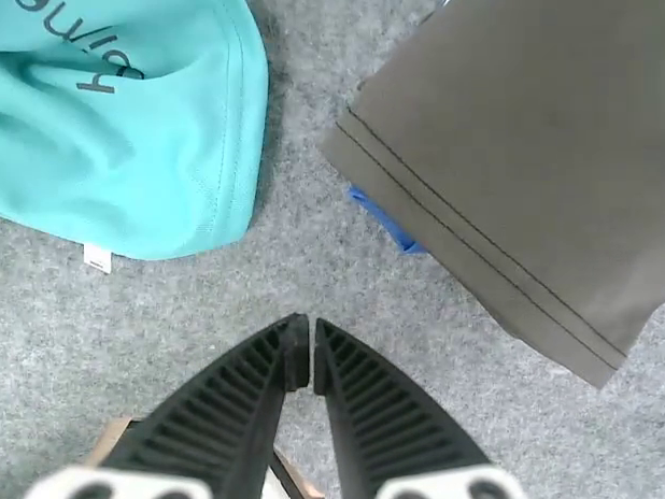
the blue cloth at (384, 219) observed depth (inches) = 7.8
farther from viewpoint the point at (25, 332) vs the folded olive-grey shirt at (527, 153) = point at (25, 332)
the point at (187, 348) depth value (inches) = 10.0
